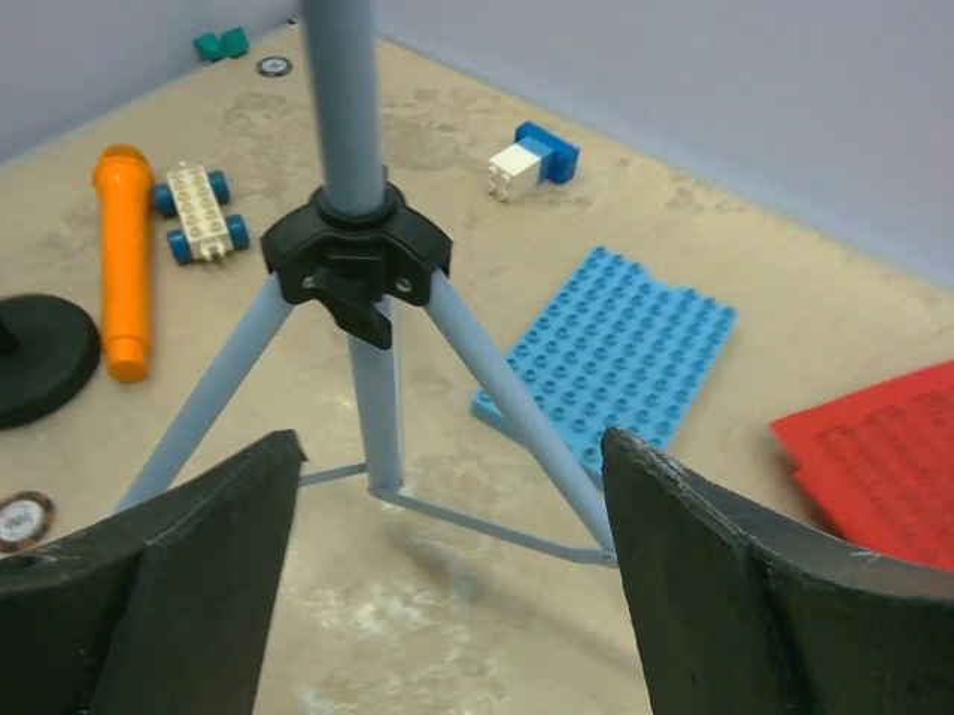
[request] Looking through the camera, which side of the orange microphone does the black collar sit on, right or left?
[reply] right
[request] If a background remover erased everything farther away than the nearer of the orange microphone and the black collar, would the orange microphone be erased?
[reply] yes
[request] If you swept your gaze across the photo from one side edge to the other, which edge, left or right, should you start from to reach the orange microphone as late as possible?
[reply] right
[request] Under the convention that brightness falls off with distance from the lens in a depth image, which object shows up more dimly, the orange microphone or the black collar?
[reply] the orange microphone
